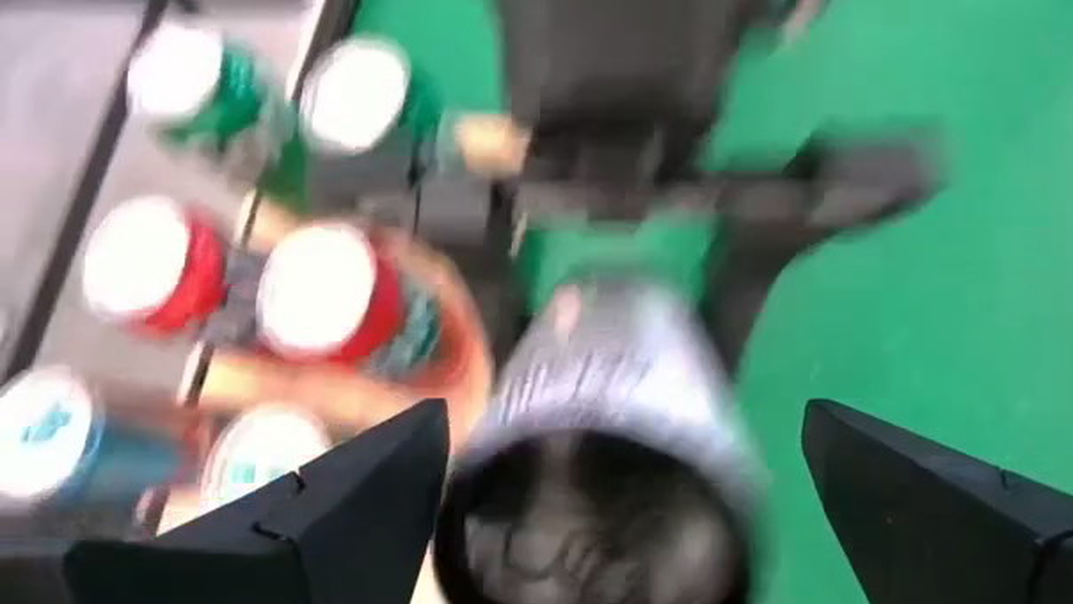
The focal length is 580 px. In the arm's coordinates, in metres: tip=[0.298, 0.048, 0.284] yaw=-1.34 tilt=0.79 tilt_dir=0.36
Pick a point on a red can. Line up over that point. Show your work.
Red can: pixel (155, 247)
Spot straight below the gripper: (627, 426)
Offset right in the picture: about -0.236 m
Offset up in the picture: about 0.127 m
Picture right, in the arm's axes = (cos(yaw), sin(yaw)) = (cos(-1.34), sin(-1.34)) = (0.229, -0.973)
Picture up, in the arm's axes = (-sin(yaw), cos(yaw)) = (0.973, 0.229)
Move = offset right * picture right + offset up * picture up = -0.236 * (0.229, -0.973) + 0.127 * (0.973, 0.229) = (0.070, 0.259) m
Target = tip + move = (0.298, 0.048) + (0.070, 0.259) = (0.368, 0.307) m
Distance to move = sqrt(0.070^2 + 0.259^2) = 0.268 m
Lined up already (within 0.02 m)? 0.268 >= 0.02, so no
